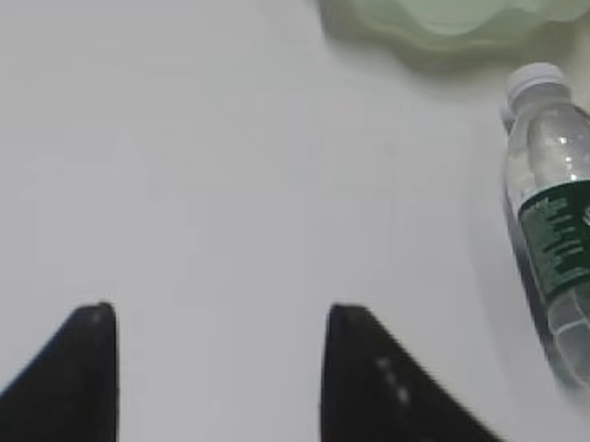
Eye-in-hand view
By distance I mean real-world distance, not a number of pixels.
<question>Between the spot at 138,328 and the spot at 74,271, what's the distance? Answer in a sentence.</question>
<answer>The segment joining the spot at 138,328 and the spot at 74,271 has a length of 5 cm.</answer>
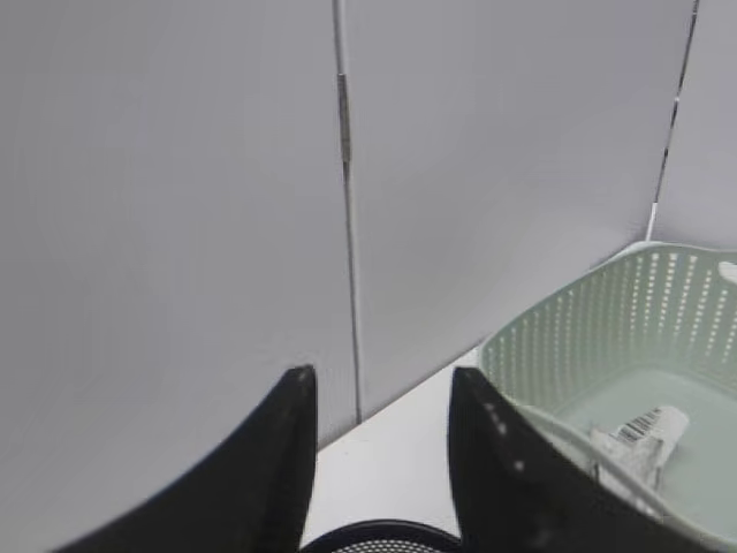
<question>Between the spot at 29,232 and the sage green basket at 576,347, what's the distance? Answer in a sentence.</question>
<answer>The segment joining the spot at 29,232 and the sage green basket at 576,347 has a length of 32 cm.</answer>
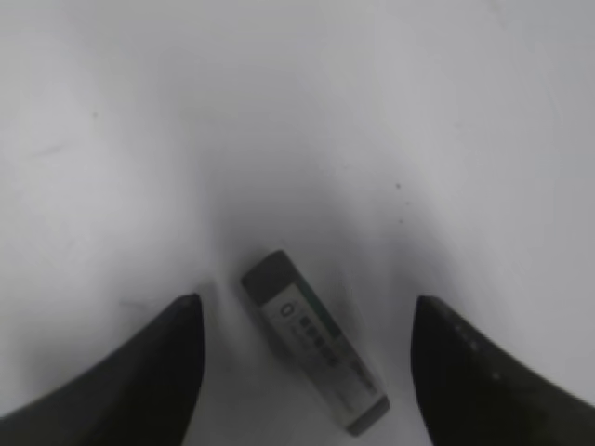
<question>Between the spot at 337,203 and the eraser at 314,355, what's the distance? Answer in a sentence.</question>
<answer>The segment joining the spot at 337,203 and the eraser at 314,355 has a length of 5 cm.</answer>
